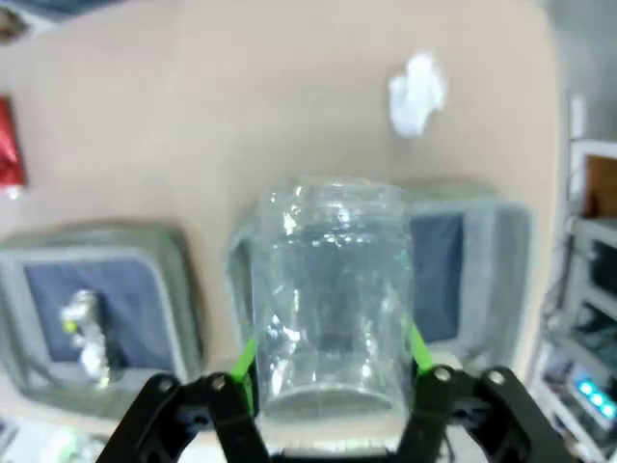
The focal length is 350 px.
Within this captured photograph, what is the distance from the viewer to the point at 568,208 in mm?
1309

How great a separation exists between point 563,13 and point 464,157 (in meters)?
1.58

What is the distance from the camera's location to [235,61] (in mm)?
314

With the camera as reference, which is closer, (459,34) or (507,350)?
(459,34)

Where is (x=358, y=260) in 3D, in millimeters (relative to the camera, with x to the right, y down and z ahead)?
(17, 7, 119)

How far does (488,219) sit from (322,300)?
30.7 centimetres

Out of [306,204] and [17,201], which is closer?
[306,204]

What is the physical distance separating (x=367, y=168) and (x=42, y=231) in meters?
0.39

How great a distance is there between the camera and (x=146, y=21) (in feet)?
0.96

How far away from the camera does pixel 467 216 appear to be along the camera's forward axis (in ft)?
1.18

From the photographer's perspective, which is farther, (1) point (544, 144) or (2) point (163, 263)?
(1) point (544, 144)

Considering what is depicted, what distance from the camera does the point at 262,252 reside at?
0.12m

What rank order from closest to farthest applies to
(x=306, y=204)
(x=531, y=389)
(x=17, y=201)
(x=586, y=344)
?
1. (x=306, y=204)
2. (x=17, y=201)
3. (x=586, y=344)
4. (x=531, y=389)

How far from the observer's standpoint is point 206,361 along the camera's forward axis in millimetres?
400

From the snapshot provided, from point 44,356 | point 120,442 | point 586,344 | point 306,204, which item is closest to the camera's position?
point 120,442

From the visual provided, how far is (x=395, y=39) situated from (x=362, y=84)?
63 millimetres

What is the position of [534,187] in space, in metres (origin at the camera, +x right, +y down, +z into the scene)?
(0.274, -0.063, 0.363)

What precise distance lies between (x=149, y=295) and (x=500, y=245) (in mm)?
395

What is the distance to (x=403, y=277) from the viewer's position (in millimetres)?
121

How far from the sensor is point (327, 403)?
0.11 metres

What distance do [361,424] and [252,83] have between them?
12.32 inches

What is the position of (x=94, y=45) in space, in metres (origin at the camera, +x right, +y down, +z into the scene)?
(-0.231, -0.212, 0.296)

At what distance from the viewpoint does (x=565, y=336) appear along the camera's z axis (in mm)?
1306
